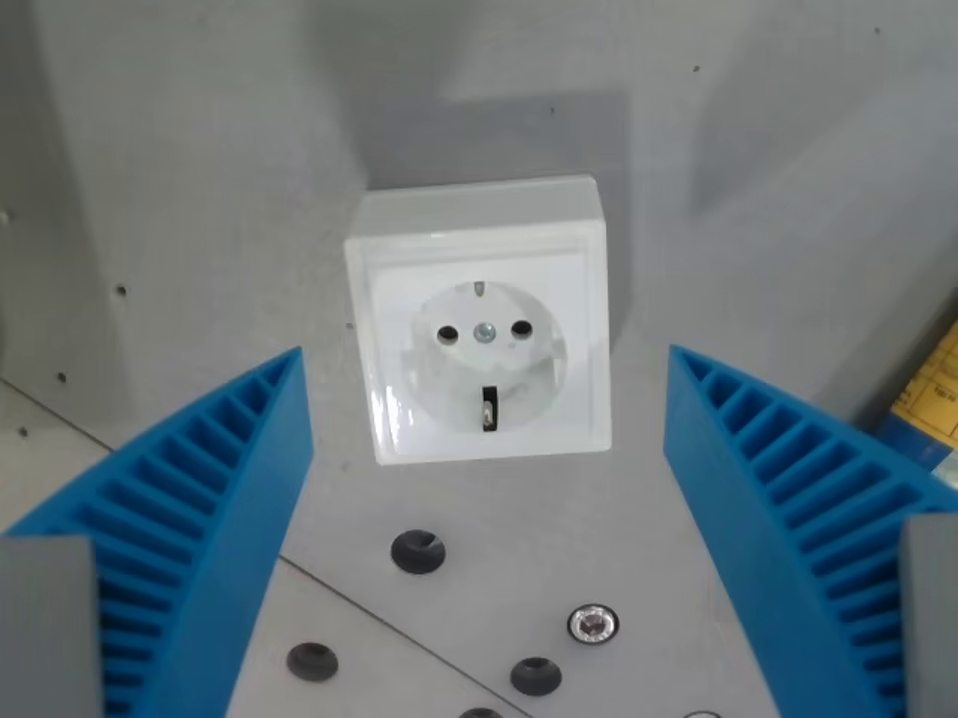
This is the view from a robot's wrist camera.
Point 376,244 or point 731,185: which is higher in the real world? point 376,244
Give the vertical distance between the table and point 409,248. 4.7 centimeters
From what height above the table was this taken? 24.7 centimeters
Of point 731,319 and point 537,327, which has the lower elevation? point 731,319
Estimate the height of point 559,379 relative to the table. 4.8 centimeters
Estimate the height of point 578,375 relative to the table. 4.9 centimeters
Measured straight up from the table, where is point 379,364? 4.7 centimeters
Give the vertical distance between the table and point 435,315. 4.4 centimeters
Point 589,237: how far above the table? 4.9 centimeters
